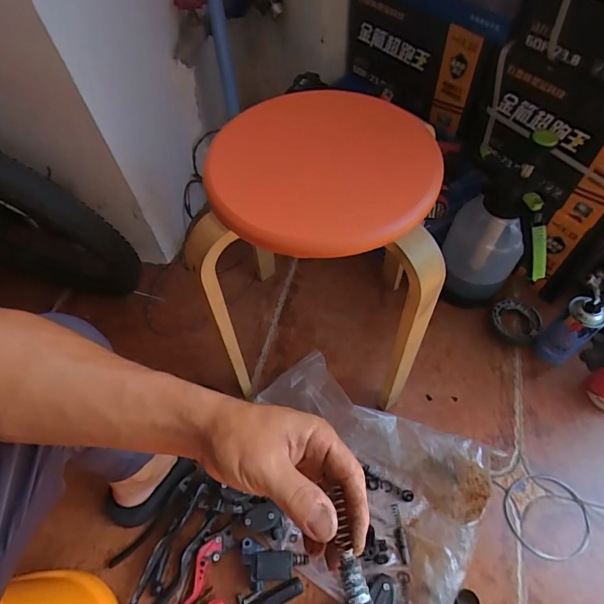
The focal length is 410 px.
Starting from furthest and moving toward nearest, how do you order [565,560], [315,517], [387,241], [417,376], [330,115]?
1. [417,376]
2. [565,560]
3. [330,115]
4. [387,241]
5. [315,517]

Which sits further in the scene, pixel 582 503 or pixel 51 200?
pixel 582 503

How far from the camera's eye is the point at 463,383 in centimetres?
79.9

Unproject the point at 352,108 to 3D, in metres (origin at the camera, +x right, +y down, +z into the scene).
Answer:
(0.067, -0.260, 0.554)

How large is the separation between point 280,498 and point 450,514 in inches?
20.87

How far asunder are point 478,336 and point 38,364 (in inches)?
30.75

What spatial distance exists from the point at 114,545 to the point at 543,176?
37.81 inches

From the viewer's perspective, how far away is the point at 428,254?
0.46 metres

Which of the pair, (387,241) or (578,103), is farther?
(578,103)

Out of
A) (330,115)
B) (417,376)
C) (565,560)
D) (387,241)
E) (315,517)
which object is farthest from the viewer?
(417,376)

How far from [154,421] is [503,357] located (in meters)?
0.72

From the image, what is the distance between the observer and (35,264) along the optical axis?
2.695ft

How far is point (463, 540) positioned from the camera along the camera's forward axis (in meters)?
0.62

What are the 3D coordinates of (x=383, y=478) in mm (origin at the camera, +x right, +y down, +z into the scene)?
(138, 300, 698)

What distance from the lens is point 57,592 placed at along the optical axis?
1.812ft

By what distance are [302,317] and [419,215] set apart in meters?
0.47

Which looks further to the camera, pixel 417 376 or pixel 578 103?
pixel 417 376

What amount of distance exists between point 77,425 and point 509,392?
73.5cm

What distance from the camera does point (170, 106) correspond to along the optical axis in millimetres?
853

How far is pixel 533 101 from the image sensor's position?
0.70 m

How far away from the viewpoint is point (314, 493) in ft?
0.81

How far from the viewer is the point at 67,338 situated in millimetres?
298

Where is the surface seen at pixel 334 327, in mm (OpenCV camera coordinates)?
(70, 54, 877)
